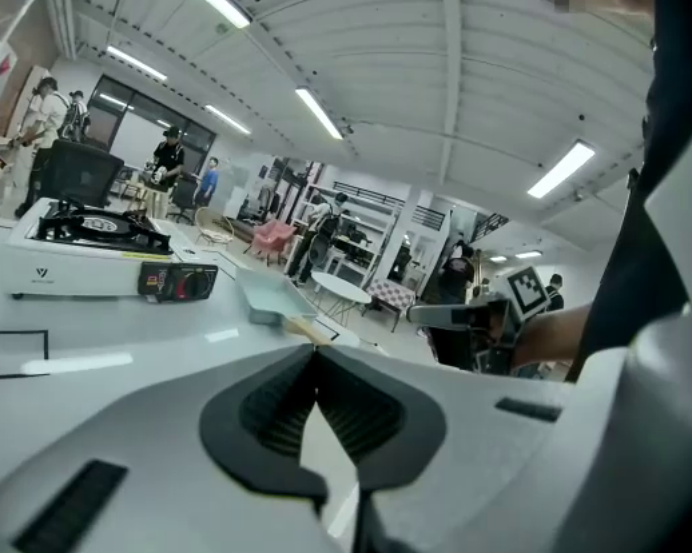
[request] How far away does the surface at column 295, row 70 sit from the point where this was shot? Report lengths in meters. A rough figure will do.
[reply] 1.75 meters.
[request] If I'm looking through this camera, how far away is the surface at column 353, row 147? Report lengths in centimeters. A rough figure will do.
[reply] 374 centimeters.
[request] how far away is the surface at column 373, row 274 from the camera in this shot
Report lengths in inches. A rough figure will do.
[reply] 161 inches.
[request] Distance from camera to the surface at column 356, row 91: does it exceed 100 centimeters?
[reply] Yes.
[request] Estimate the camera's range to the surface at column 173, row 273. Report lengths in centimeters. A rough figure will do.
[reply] 24 centimeters.
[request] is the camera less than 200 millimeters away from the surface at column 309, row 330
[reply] No.
